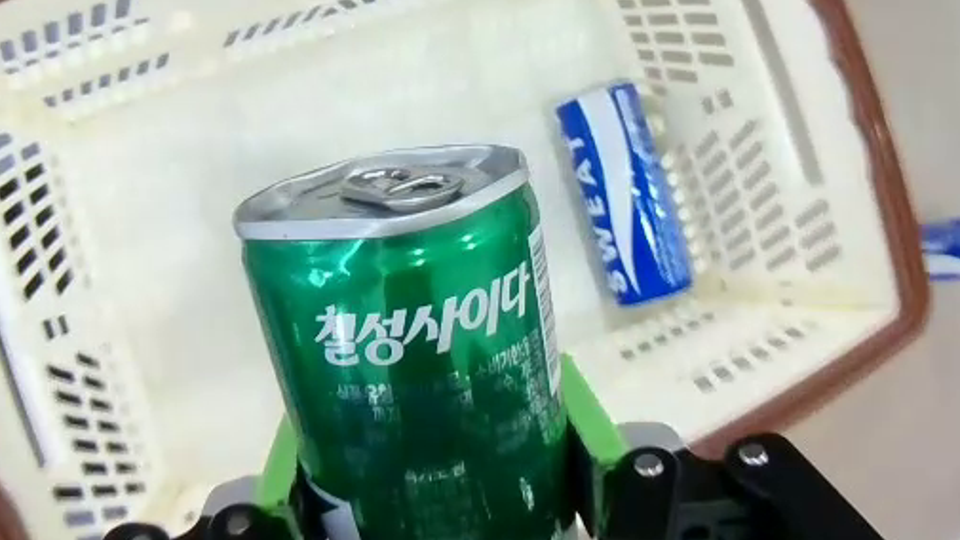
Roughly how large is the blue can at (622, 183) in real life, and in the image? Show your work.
Real size ≈ 12.8 cm
Edge pixels: (594, 92), (658, 299)
Apparent size = √((658 − 594)² + (299 − 92)²) = 217 px
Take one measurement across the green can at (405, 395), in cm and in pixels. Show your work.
Real size ≈ 4.5 cm
Edge pixels: (289, 412), (558, 374)
Apparent size = √((558 − 289)² + (412 − 374)²) = 272 px
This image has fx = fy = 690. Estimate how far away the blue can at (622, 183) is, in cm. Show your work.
Distance from the camera = focal length × real size / apparent size = 690 × 12.8 / 217 = 40.7 cm
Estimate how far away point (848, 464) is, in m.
0.440
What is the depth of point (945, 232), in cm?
45.4
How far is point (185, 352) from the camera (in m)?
0.391
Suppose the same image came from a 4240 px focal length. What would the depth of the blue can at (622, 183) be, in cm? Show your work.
Distance from the camera = focal length × real size / apparent size = 4240 × 12.8 / 217 = 250.1 cm
